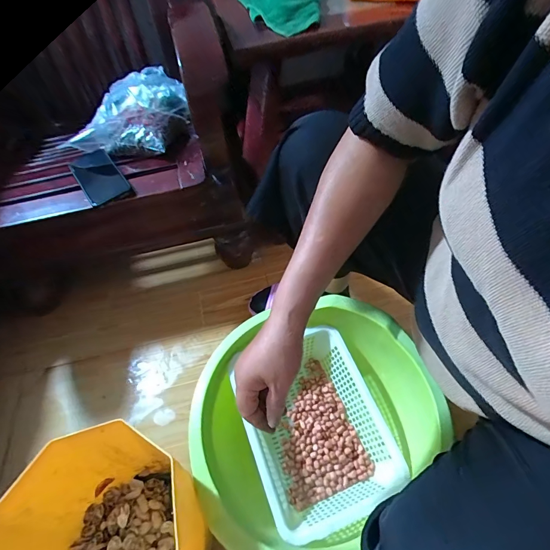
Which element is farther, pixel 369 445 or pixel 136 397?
pixel 136 397

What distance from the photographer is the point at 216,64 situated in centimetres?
73.0

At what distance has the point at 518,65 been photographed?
0.591 ft

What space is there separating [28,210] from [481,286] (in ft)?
2.507

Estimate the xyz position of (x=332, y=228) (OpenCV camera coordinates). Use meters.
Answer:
(0.060, -0.048, 0.350)

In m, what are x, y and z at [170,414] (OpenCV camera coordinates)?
(-0.217, 0.290, 0.696)

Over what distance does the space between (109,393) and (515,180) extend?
80.5cm

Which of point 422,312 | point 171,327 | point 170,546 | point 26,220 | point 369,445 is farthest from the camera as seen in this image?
point 171,327

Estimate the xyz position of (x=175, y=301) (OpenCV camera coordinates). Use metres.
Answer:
(-0.261, 0.068, 0.878)

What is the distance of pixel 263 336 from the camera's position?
1.195 feet

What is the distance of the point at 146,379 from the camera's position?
29.47 inches

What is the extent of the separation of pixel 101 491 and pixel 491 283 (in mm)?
590

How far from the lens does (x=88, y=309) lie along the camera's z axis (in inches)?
34.75

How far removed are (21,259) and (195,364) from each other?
1.483ft

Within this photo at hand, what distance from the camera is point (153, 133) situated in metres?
0.689

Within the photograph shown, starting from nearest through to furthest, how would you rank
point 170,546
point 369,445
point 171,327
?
point 170,546
point 369,445
point 171,327

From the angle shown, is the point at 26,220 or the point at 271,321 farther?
the point at 26,220

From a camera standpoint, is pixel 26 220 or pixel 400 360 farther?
pixel 26 220

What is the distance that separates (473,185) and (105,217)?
680 mm

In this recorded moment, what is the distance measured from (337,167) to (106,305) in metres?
0.766

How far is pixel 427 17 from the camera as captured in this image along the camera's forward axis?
0.231m

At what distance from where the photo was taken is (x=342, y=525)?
477mm

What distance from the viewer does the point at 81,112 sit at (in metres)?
1.019
